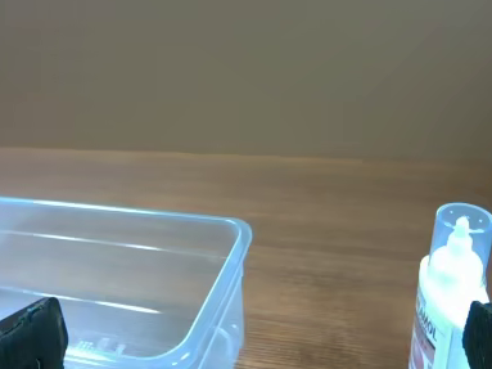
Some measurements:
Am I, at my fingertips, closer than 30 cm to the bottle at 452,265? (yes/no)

yes

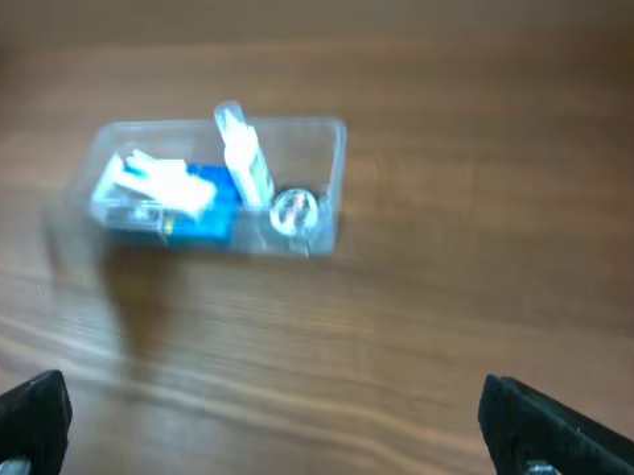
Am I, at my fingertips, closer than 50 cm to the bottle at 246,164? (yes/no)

yes

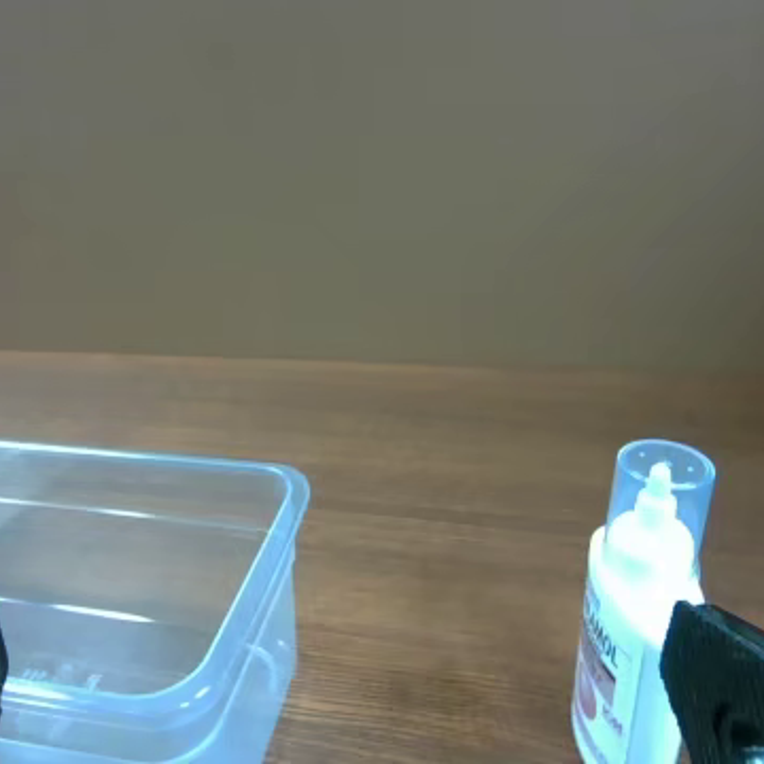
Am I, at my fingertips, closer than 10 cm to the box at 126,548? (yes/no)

no

